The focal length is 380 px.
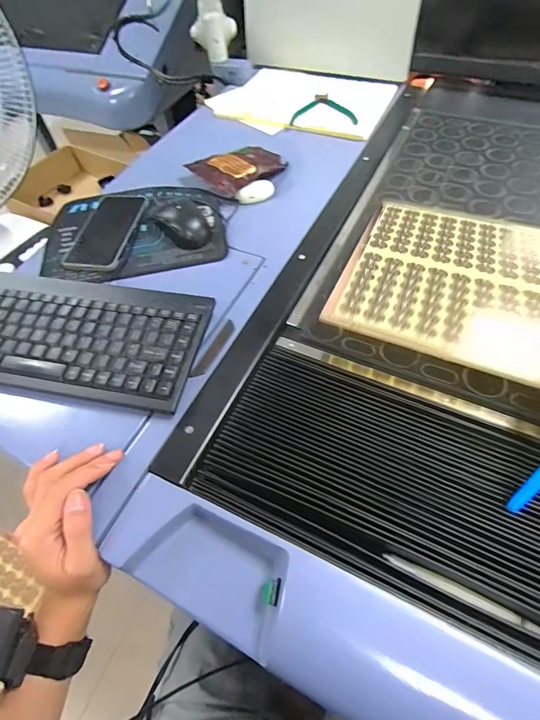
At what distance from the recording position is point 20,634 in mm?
304

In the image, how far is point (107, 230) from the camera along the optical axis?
1.810 feet

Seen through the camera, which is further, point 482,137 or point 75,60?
point 75,60

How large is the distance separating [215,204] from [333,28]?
0.53 meters

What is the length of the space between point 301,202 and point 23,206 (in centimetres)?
87.8

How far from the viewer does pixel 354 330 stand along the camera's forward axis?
1.241 feet

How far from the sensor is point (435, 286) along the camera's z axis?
0.42 m

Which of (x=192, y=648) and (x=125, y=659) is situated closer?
(x=192, y=648)

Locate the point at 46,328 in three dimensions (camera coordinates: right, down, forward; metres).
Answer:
(-0.252, -0.036, 0.432)

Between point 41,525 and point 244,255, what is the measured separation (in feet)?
1.25

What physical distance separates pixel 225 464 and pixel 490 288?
344 millimetres

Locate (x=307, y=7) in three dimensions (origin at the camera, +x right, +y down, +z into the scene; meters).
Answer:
(0.077, -0.729, 0.789)

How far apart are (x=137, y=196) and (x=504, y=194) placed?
0.56m

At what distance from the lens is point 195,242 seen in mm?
534

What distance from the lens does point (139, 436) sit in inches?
14.93

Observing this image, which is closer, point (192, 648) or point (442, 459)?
point (442, 459)

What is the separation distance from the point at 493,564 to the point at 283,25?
3.409 feet

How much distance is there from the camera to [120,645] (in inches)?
40.79

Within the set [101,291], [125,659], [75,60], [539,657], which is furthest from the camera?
[75,60]

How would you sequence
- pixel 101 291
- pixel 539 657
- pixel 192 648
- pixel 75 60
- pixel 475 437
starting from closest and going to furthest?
pixel 539 657 → pixel 475 437 → pixel 101 291 → pixel 192 648 → pixel 75 60

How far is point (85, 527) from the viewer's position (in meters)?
0.31

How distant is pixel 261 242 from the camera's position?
0.54 meters

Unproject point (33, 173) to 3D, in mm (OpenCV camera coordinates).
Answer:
(-647, -512, 1051)
